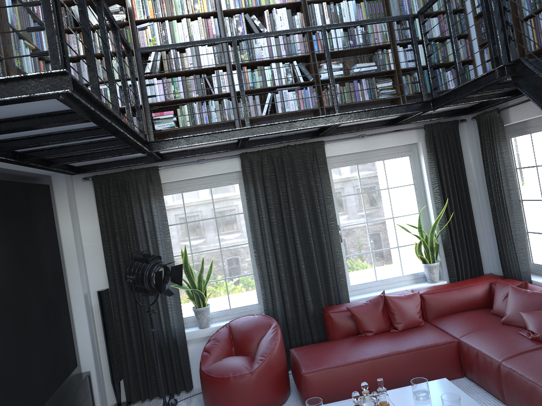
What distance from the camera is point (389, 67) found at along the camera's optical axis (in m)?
5.07

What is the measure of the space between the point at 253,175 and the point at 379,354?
215 centimetres

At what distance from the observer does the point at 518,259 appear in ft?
15.7

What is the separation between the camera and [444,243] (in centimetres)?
526

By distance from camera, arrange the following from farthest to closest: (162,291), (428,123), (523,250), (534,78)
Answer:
(428,123) → (523,250) → (162,291) → (534,78)

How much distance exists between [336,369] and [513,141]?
3015 millimetres

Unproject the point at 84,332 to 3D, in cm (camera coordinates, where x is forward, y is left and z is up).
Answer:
(462, 183, -146)

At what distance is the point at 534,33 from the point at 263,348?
3.55 metres

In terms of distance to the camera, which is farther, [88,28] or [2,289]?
[2,289]

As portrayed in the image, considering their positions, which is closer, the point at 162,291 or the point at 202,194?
the point at 162,291

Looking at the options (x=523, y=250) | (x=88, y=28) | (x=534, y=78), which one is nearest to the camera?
(x=88, y=28)

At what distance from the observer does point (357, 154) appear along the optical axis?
5.39m

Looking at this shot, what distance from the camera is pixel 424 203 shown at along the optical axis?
17.9 feet

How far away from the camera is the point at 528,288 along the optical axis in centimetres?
430

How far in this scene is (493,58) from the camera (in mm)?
3366

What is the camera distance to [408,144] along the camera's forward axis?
5.42m

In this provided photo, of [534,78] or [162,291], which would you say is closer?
[534,78]

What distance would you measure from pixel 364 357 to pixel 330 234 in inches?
53.9

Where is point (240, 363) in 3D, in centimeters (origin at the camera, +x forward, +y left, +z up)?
(421, 27, -161)

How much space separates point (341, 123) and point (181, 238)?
7.07ft

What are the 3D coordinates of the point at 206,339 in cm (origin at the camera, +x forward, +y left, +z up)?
(499, 69, -165)

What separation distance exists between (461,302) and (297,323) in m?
1.72

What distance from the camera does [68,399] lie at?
3.91 metres
